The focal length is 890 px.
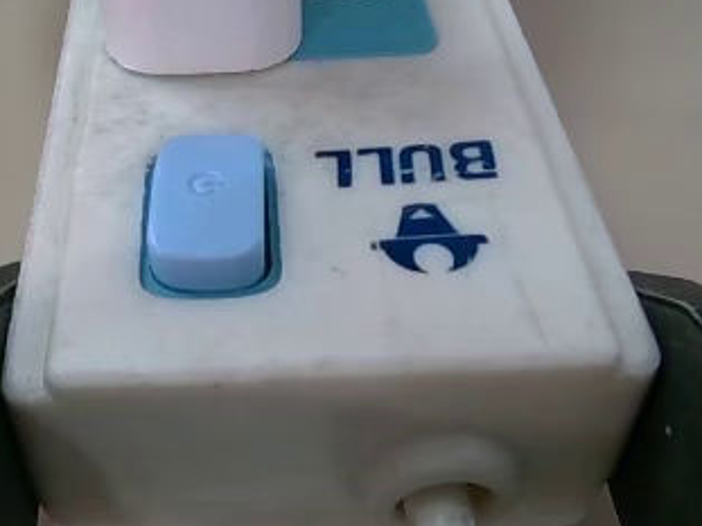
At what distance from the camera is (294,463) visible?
80mm

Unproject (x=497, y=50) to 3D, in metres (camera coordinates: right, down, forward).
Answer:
(0.017, -0.025, 0.105)

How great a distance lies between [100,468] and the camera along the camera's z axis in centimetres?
7.7

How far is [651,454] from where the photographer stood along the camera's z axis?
0.273 ft

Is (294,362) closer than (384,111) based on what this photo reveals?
Yes

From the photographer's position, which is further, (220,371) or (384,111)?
(384,111)

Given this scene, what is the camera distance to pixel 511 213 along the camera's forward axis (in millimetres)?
87

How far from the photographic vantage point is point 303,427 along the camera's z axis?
77mm

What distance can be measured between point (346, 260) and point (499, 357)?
0.052 feet

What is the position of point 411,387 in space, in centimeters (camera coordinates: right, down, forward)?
(0.5, 1.0, 7.5)

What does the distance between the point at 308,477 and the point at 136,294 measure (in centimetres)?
2.3

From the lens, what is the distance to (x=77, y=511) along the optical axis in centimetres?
8.1

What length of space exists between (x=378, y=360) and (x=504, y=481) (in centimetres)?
1.8

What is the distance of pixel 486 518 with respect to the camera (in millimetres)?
87

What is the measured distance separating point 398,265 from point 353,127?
20mm

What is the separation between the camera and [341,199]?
0.09 meters

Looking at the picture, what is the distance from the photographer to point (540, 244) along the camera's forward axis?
0.08m

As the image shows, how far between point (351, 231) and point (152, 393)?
0.02 meters

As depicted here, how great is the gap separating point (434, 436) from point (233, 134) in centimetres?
3.7

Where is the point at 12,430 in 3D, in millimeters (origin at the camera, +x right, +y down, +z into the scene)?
(-29, 14, 74)
